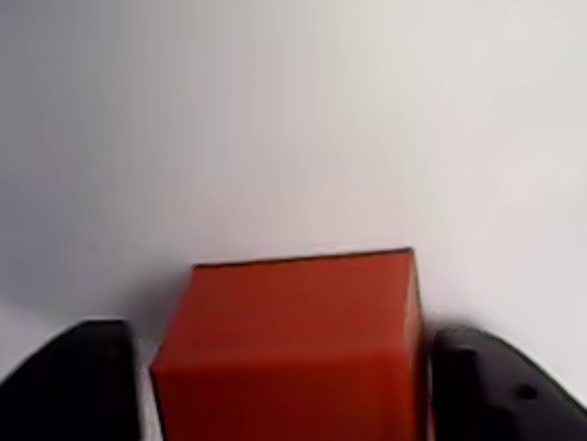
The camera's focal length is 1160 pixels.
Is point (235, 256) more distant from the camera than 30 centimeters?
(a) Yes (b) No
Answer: (b)
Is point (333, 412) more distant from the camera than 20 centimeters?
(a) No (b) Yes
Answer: (a)
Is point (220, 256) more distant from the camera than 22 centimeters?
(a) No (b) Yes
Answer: (a)
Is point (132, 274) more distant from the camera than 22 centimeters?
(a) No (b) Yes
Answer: (a)
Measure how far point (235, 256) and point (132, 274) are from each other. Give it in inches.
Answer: 0.4 inches
